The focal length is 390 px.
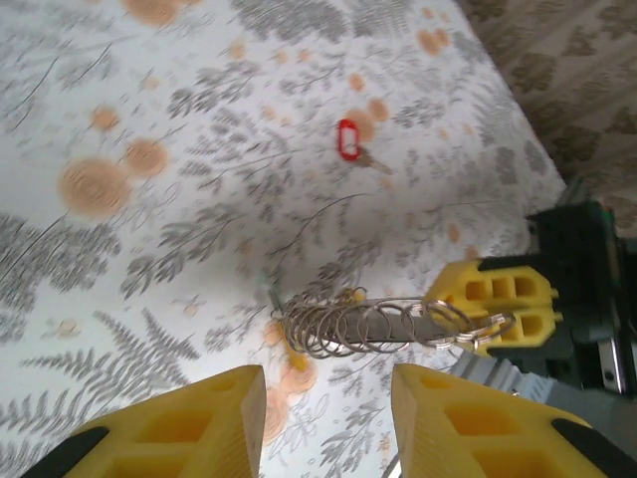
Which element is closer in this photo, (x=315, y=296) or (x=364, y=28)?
(x=315, y=296)

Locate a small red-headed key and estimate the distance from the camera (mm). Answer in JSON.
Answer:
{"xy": [347, 139], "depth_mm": 393}

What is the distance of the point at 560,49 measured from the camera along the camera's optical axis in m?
0.598

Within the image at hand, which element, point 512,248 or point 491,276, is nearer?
point 491,276

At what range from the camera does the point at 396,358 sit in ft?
1.169

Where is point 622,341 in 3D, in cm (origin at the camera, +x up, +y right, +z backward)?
(-5.1, 15.1, -19.3)

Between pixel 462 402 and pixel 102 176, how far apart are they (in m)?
0.272

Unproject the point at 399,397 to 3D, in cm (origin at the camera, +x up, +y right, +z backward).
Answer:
(-3.5, 1.7, -8.6)

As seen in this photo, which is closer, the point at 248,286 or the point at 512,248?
the point at 248,286

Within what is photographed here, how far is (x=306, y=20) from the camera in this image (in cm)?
41.3

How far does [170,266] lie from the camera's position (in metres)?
0.272

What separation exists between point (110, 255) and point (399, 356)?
0.255 meters

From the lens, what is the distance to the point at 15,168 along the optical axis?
0.783 feet

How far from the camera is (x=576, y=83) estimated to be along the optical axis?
60.7 centimetres

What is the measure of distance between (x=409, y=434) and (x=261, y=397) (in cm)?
3.4

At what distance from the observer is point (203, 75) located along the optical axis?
328 mm

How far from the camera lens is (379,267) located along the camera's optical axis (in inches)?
14.74
